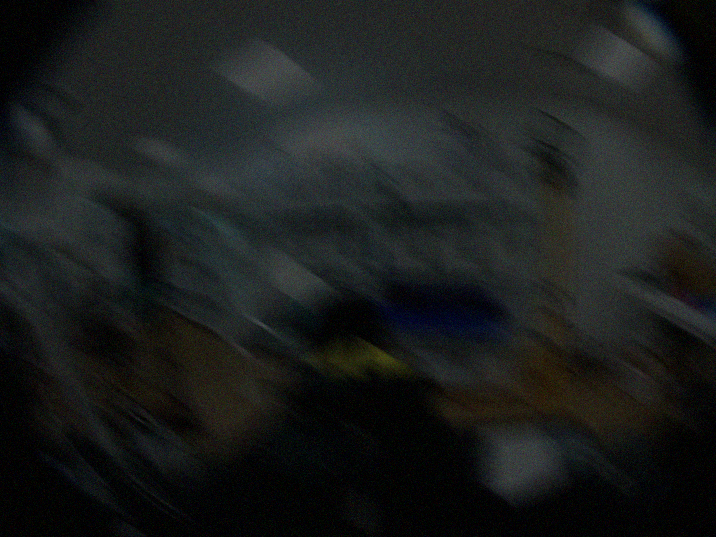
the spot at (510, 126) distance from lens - 1.57 meters
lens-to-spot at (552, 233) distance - 1.01 meters
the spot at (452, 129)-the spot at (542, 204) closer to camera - the spot at (542, 204)
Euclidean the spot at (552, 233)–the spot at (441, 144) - 1.27 meters
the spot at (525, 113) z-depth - 1.49 meters
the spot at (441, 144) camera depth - 1.85 meters
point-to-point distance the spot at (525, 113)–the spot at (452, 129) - 0.79 meters
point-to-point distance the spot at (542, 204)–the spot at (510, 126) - 1.02 meters
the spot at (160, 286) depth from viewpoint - 3.18 meters
